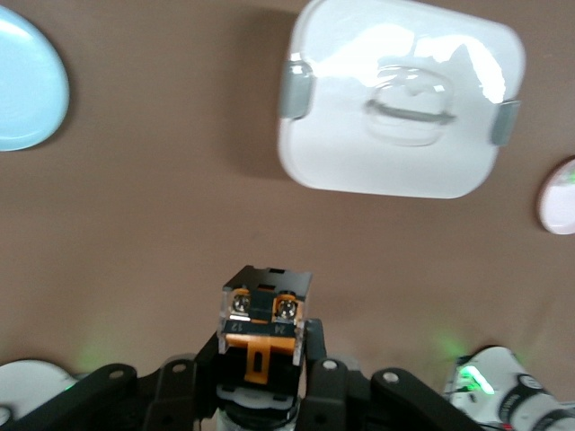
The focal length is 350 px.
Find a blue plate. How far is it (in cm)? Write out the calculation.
Location: (22, 81)
Opposite edges: (35, 26), (35, 145)
Apparent size = 145 - 26 = 119 px
True size ~ 15.5 cm
Distance = focal length * true size / apparent size = 350 * 15.5 / 119 = 45.6 cm
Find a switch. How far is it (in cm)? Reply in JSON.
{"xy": [265, 314], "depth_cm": 12.0}
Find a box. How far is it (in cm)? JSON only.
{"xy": [400, 102], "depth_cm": 44.5}
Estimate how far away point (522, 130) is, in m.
0.69
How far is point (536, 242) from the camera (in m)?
0.81
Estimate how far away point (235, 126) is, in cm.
56.1
